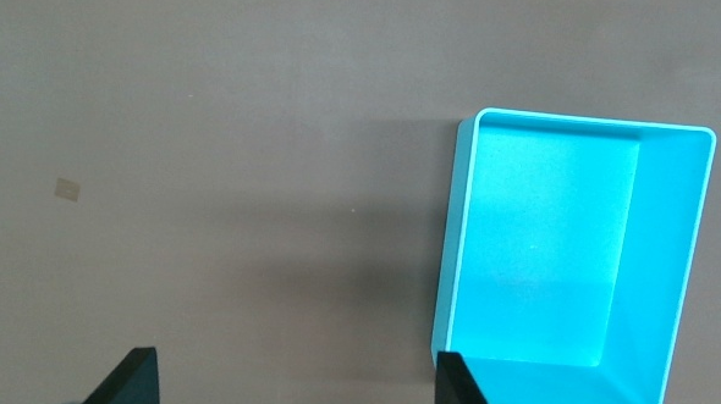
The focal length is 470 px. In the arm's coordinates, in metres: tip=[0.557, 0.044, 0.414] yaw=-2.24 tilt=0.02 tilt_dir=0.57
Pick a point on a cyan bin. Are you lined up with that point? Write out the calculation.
Cyan bin: pixel (458, 238)
Spot straight below the gripper: (328, 203)
Gap right in the picture ≈ 0.139 m
Gap up in the picture ≈ -0.027 m
Picture right, in the arm's axes = (cos(yaw), sin(yaw)) = (cos(-2.24), sin(-2.24)) = (-0.620, -0.784)
Picture up, in the arm's axes = (-sin(yaw), cos(yaw)) = (0.784, -0.620)
Move = gap right × picture right + gap up × picture up = 0.139 × (-0.620, -0.784) + (-0.027) × (0.784, -0.620) = (-0.107, -0.092) m
Target = tip + move = (0.557, 0.044) + (-0.107, -0.092) = (0.450, -0.048) m
Distance to move = √((-0.107)² + (-0.092)²) = 0.141 m
Lined up (within 0.02 m)? 0.141 ≥ 0.02, so no
